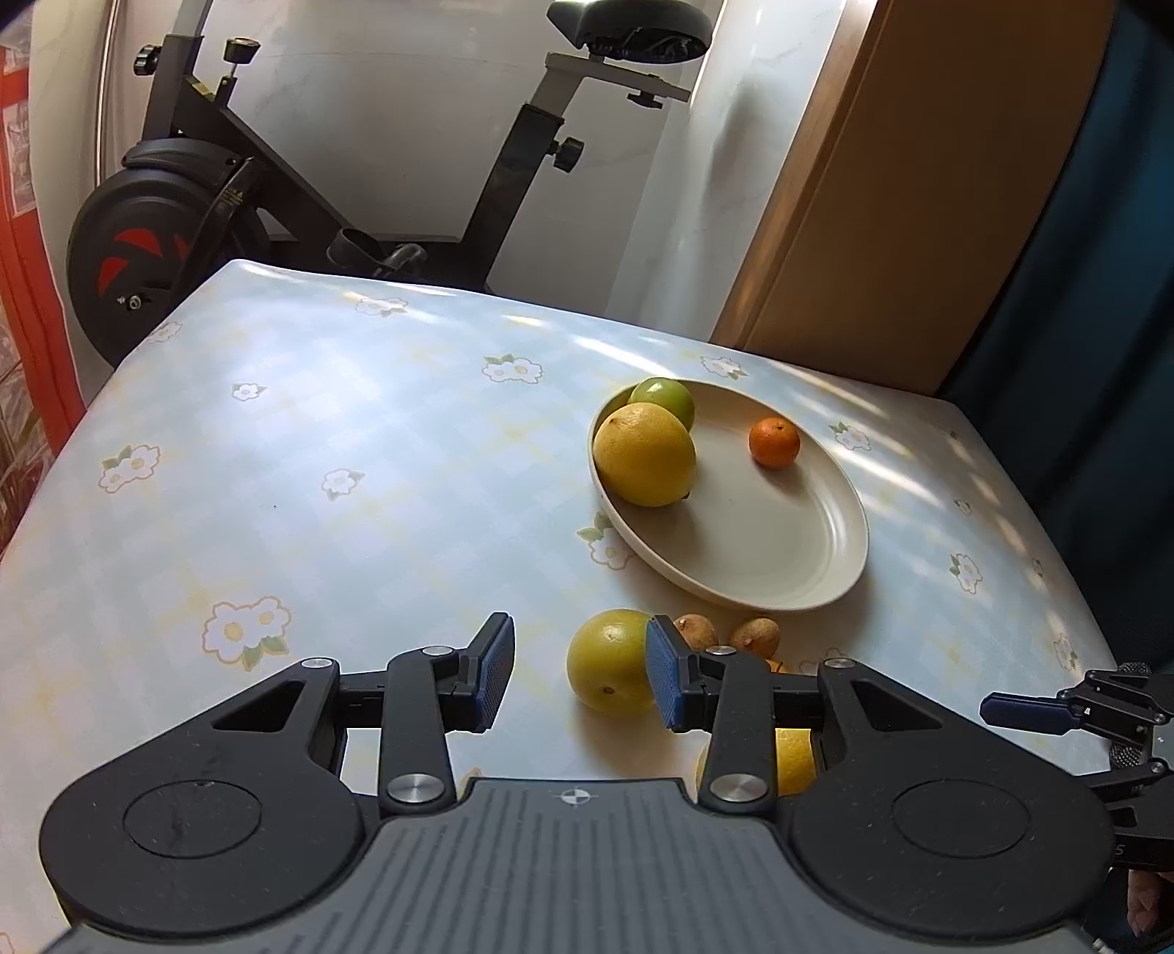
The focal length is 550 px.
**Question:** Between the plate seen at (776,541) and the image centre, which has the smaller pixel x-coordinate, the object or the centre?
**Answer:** The centre.

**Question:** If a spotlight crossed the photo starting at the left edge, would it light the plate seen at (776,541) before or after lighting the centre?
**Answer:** After.

